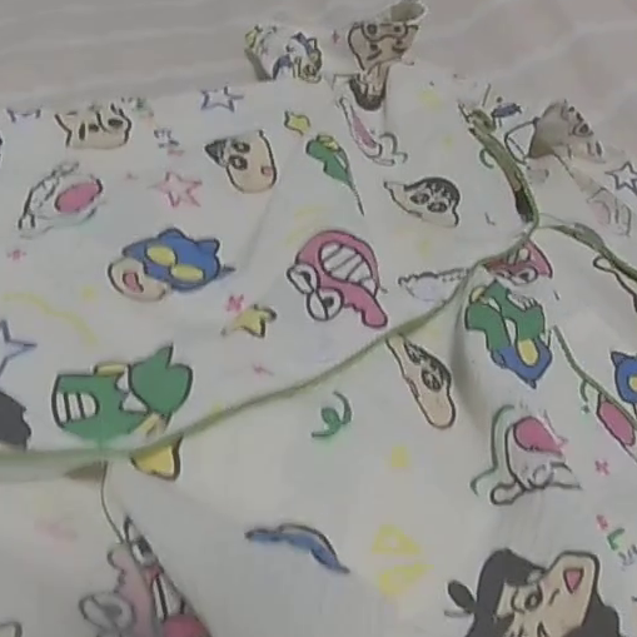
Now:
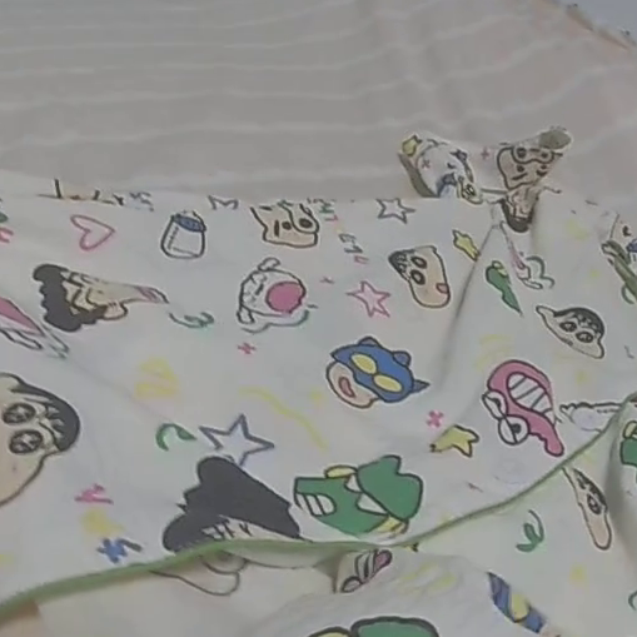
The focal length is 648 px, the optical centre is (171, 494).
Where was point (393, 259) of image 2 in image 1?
[211, 147]
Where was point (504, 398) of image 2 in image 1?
[316, 271]
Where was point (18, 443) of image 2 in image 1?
out of view
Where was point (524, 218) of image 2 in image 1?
[377, 95]
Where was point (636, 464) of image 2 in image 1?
[485, 331]
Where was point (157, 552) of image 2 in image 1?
out of view
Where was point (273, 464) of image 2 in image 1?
[31, 367]
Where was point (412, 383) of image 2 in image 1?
[216, 269]
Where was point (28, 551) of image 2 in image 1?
out of view
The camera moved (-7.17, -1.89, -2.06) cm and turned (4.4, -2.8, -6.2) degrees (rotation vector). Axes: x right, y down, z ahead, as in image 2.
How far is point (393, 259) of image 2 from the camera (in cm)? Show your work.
In image 1: (211, 147)
Lens distortion: too large to triangulate
Depth by eye ≈ 34.6 cm
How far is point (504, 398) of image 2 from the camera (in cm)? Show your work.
In image 1: (316, 271)
Lens distortion: too large to triangulate
Depth by eye ≈ 27.1 cm
